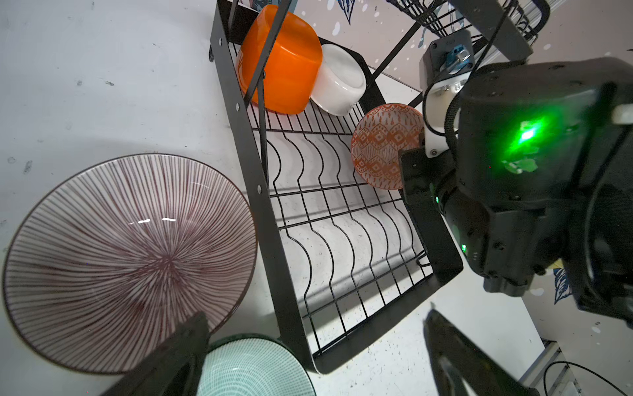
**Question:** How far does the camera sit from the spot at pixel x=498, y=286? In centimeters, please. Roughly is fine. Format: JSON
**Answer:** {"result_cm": 16}

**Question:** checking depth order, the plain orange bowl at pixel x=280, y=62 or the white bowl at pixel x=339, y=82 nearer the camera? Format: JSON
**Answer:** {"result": "plain orange bowl"}

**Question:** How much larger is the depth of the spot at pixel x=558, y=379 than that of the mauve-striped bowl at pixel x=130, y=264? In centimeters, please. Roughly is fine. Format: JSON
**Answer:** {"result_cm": 31}

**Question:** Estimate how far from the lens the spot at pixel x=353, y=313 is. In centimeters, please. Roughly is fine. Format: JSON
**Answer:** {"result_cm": 27}

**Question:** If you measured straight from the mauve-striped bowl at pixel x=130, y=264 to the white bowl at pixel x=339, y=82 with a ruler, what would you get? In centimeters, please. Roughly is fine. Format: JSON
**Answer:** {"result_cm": 33}

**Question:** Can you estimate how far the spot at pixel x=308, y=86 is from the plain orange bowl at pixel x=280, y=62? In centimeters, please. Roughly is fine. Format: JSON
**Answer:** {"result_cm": 5}

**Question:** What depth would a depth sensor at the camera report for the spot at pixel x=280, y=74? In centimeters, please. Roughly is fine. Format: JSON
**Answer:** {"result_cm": 28}

